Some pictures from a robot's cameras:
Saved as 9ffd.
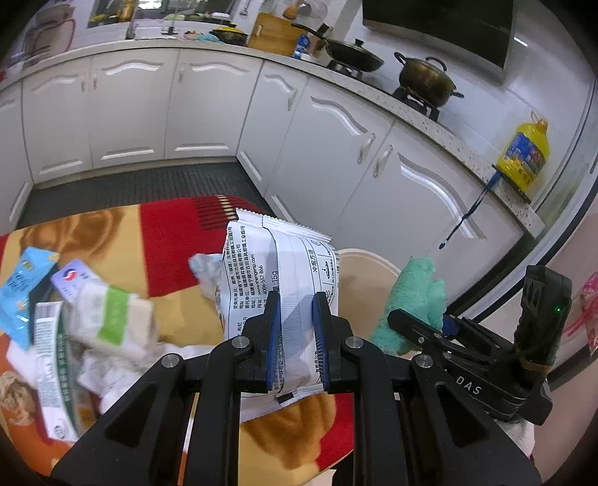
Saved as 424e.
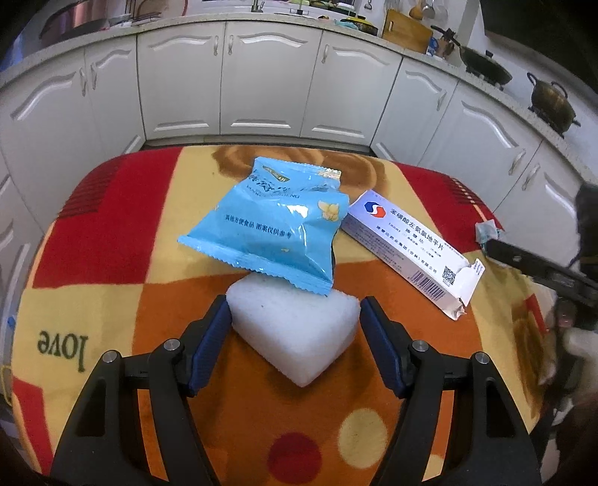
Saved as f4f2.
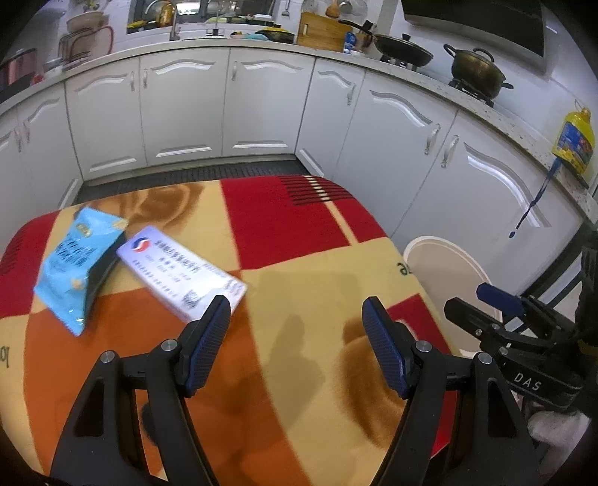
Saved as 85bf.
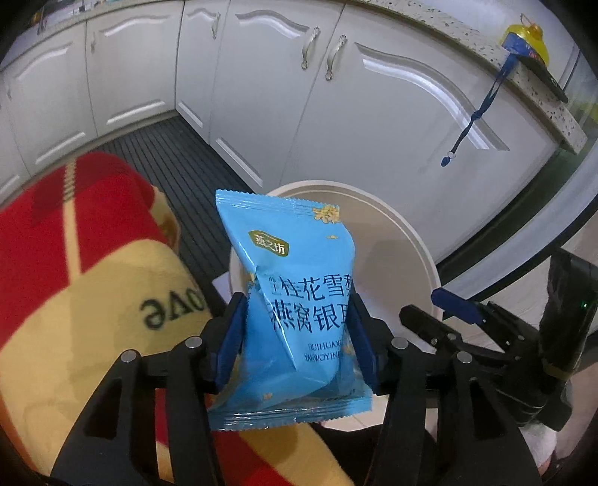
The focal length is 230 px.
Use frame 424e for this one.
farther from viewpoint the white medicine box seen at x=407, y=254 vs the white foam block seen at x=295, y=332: The white medicine box.
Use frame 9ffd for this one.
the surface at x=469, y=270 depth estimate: 43.5 cm.
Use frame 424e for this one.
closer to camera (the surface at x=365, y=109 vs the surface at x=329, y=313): The surface at x=329, y=313.
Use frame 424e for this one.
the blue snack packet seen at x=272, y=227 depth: 11.0 cm.
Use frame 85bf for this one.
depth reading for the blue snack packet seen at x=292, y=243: 12.2 cm.
